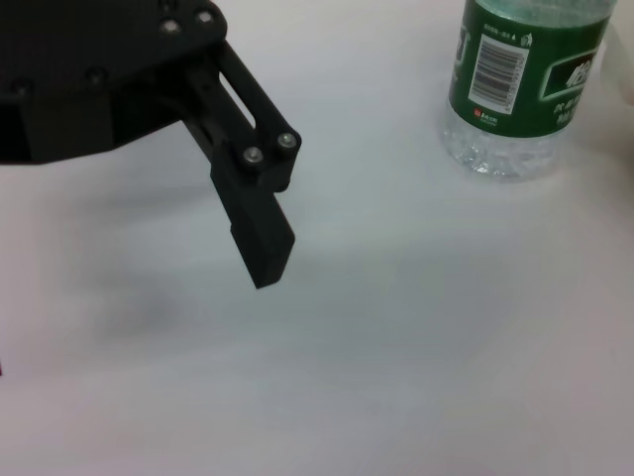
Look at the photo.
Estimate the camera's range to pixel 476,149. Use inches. ~11.4 in
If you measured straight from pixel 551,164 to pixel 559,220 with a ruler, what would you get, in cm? ~3.5 cm
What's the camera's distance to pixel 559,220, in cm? ~28.0 cm
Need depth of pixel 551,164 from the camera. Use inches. ~11.8 in
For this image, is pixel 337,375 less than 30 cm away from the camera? yes
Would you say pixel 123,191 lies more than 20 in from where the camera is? no
